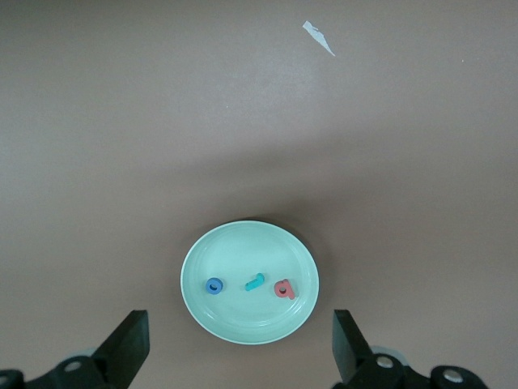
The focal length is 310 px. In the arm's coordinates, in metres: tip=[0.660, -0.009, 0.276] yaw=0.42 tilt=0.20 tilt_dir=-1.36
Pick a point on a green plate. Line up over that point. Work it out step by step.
Green plate: at (243, 320)
Spot straight below the gripper: (262, 186)
Gap right in the picture ≈ -0.033 m
Gap up in the picture ≈ -0.209 m
Picture right, in the arm's axes = (cos(yaw), sin(yaw)) = (cos(0.42), sin(0.42)) = (0.913, 0.408)
Picture up, in the arm's axes = (-sin(yaw), cos(yaw)) = (-0.408, 0.913)
Move = gap right · picture right + gap up · picture up = -0.033 · (0.913, 0.408) + (-0.209) · (-0.408, 0.913) = (0.055, -0.204) m
New position = tip + move = (0.660, -0.009) + (0.055, -0.204) = (0.715, -0.213) m
Length of the move = √(0.055² + (-0.204)²) = 0.211 m
Lined up to begin with (within 0.02 m)? 0.211 ≥ 0.02, so no
